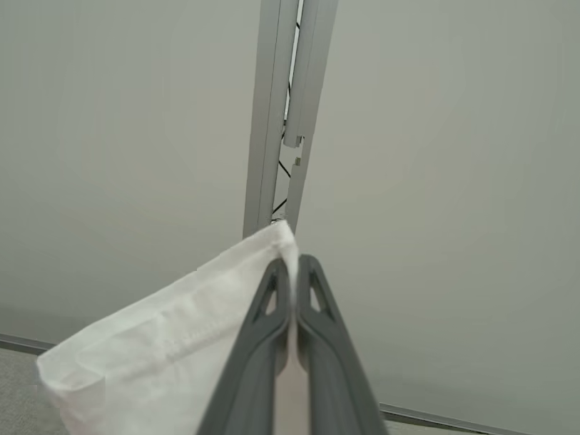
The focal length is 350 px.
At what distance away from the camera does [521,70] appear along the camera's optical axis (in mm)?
340

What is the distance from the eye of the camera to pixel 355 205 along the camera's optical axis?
43.1 cm

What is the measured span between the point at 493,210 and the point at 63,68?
0.516 meters

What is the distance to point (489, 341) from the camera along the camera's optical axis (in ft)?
1.645

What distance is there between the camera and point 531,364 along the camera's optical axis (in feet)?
1.674

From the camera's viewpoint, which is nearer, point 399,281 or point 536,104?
point 536,104

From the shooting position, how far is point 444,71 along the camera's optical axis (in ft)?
1.150

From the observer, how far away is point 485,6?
32.0 centimetres

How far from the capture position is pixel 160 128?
0.407 metres

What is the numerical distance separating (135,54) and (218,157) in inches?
5.48

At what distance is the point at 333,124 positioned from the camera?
1.279 feet

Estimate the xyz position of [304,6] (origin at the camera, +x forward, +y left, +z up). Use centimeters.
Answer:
(34.0, -1.5, 20.7)

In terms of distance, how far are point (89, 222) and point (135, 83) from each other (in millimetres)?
208

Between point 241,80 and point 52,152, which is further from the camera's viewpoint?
point 52,152

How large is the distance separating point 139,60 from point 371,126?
10.27 inches

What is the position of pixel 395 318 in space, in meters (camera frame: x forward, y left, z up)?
(0.505, -0.149, -0.143)

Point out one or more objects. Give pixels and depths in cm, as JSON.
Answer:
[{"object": "garment", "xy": [153, 358], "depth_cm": 12.2}, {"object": "grey metal post", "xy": [272, 94], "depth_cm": 38.0}]

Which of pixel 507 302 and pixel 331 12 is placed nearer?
pixel 331 12
